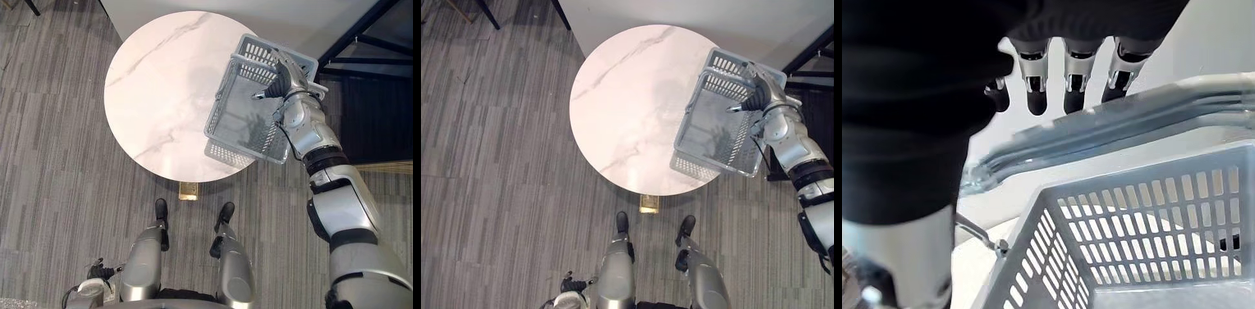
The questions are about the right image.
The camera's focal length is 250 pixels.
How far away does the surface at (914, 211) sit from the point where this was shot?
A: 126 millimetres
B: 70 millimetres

B

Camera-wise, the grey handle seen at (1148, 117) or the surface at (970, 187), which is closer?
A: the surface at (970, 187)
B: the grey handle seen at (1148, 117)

B

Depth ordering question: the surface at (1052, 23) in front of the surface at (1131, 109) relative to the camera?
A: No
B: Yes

B

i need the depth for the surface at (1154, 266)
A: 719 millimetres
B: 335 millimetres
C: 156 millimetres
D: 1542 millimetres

B

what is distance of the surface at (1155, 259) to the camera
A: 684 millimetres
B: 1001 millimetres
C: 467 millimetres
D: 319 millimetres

D

